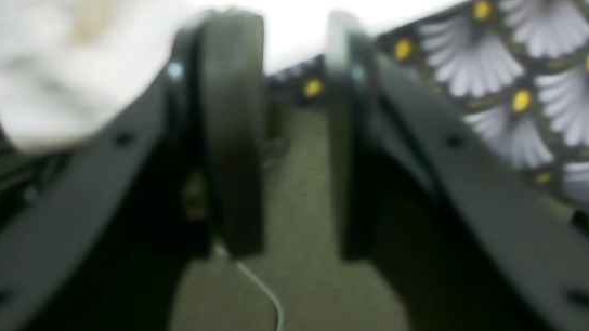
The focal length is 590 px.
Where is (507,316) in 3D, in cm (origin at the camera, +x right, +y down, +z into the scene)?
(2.2, 1.5, 6.4)

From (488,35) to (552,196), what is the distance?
0.056 metres

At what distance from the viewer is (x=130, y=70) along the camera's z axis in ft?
0.491

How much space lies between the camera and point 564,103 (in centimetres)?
17.4

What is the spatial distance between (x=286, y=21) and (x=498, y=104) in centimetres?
6.7

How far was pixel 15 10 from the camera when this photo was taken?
139 millimetres

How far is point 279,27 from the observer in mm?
153

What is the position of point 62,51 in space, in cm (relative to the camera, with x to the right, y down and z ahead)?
(-5.7, -2.8, 14.4)

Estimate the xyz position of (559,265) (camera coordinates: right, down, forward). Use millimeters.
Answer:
(27, 10, 63)

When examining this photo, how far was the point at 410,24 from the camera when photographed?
16.4 centimetres

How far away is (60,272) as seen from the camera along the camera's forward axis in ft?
0.207

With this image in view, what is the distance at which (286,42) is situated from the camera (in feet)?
0.506

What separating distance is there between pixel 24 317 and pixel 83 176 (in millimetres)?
24

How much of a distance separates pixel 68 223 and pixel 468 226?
46 mm

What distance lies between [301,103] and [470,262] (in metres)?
0.104

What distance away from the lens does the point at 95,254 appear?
0.068 m

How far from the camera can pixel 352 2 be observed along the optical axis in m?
0.154
